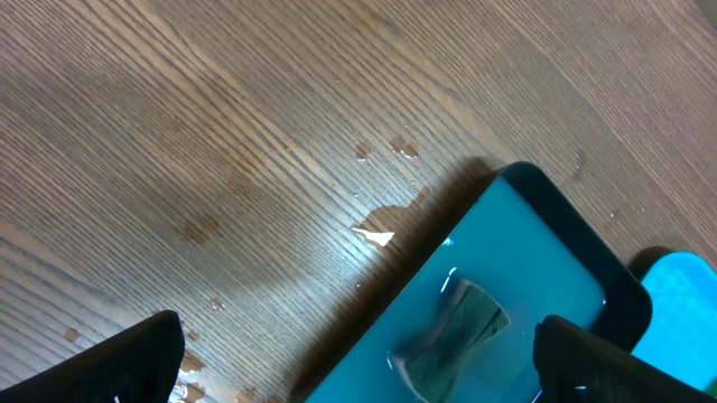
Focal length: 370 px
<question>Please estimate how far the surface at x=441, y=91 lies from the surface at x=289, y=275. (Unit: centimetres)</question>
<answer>18.8</answer>
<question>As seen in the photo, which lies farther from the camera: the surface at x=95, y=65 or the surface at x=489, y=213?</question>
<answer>surface at x=489, y=213</answer>
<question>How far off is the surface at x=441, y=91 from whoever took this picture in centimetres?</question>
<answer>29.5</answer>
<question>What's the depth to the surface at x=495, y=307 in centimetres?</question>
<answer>27.5</answer>
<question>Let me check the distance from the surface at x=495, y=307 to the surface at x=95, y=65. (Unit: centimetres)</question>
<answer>32.7</answer>
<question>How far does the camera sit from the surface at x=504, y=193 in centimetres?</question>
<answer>30.1</answer>
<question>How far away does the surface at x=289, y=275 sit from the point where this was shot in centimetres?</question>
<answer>26.7</answer>
